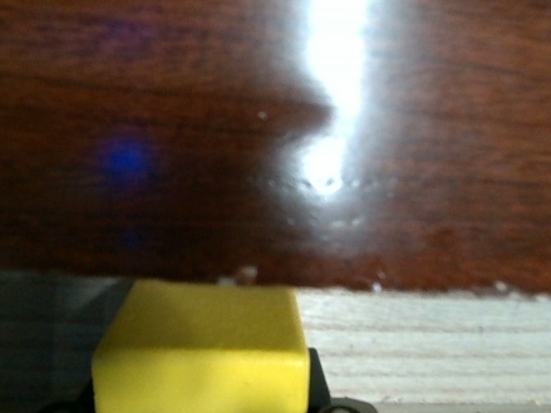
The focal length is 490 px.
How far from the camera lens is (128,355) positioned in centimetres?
11.1

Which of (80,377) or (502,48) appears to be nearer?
(502,48)

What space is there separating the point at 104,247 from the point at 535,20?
0.241 ft

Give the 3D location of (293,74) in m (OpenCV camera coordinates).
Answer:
(0.002, -0.019, 0.070)

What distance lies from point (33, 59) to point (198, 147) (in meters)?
0.025

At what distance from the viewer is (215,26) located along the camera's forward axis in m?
0.066

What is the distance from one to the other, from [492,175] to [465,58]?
0.019 metres

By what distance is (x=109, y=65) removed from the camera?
0.064 m

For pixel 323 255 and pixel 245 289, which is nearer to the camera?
pixel 323 255

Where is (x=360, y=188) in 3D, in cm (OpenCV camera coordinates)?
(1.3, -0.3, 7.5)

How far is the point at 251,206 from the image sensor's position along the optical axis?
0.072 m

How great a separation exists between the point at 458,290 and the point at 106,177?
5.8 centimetres

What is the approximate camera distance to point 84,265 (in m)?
0.068

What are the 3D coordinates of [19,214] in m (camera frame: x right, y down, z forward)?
(-0.036, 0.001, 0.065)

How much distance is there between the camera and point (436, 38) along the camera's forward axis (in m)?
0.073

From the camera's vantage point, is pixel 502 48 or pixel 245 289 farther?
pixel 245 289

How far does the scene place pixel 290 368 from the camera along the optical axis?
0.374 ft

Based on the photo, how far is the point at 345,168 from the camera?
0.242ft

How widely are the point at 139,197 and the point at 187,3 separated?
28 millimetres

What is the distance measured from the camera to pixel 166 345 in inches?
4.52
